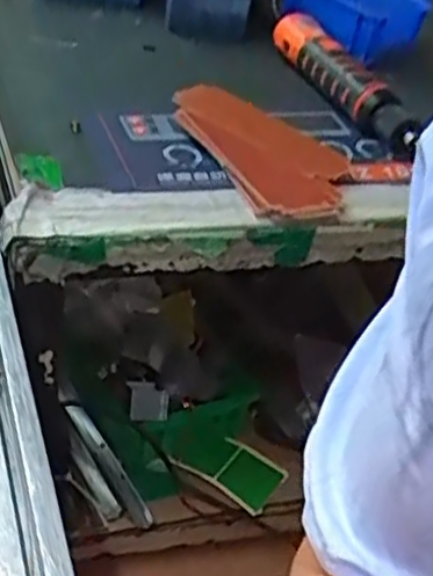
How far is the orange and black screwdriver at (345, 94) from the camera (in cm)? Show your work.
Edges: (277, 21), (415, 144)
Actual size across the view ≈ 17.8 cm
Size in the image = √((415 − 277)² + (144 − 21)²) = 185 px
Focal length ≈ 830 px
Distance from the camera = focal length × actual size / size in the image = 830 × 17.8 / 185 = 79.9 cm
